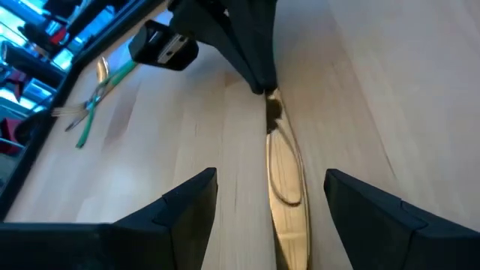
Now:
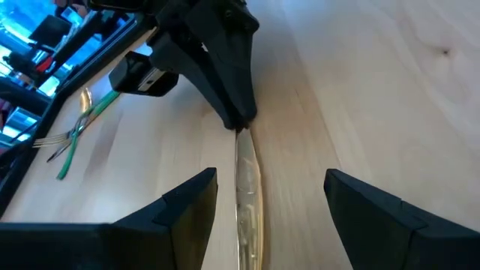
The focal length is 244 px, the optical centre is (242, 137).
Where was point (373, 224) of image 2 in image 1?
on the gripper
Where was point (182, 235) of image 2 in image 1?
on the gripper
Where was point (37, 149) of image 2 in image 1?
[55, 119]
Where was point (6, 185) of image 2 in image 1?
[28, 150]
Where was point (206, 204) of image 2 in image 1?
on the gripper
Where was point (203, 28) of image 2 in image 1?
out of view
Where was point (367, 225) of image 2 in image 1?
on the gripper
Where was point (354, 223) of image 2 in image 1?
on the gripper
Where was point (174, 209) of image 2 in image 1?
on the gripper
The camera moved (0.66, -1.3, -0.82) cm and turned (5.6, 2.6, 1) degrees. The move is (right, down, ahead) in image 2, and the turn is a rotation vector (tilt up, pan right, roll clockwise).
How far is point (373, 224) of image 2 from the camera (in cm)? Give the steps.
Same point in image 1: it moves with the camera, so can't triangulate
Depth by eye ≈ 7.0 cm
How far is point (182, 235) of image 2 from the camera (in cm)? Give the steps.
Same point in image 1: it moves with the camera, so can't triangulate
Depth by eye ≈ 6.7 cm
